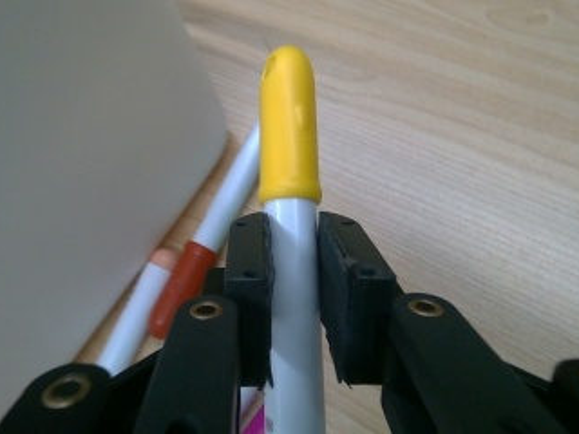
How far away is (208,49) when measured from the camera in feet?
0.81

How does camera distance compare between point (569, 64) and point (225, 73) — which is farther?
point (225, 73)

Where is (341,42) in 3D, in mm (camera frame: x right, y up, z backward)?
(29, 101, -230)

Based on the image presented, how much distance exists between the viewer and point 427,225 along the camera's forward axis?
0.18 metres

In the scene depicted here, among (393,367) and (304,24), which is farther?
(304,24)

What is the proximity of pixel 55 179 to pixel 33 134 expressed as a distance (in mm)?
18

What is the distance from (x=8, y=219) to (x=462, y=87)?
207mm

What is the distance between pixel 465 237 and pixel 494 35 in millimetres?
114

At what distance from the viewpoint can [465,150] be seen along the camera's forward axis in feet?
0.64

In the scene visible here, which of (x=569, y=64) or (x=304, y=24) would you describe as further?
(x=304, y=24)

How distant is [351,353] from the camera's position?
75 millimetres

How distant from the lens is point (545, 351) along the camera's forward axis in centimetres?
15.9

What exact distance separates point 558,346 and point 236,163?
155mm

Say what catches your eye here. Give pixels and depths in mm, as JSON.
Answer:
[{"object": "yellow cap", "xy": [290, 127], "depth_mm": 101}, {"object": "red-capped marker", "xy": [183, 286], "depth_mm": 178}, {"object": "bin wall", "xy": [11, 181], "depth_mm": 109}]

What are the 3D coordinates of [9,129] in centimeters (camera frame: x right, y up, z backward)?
(-7.6, 2.4, -10.1)

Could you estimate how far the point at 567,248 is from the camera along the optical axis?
17.1cm

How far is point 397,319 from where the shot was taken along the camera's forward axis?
6.9 centimetres

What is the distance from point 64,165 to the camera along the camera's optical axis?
0.12 metres
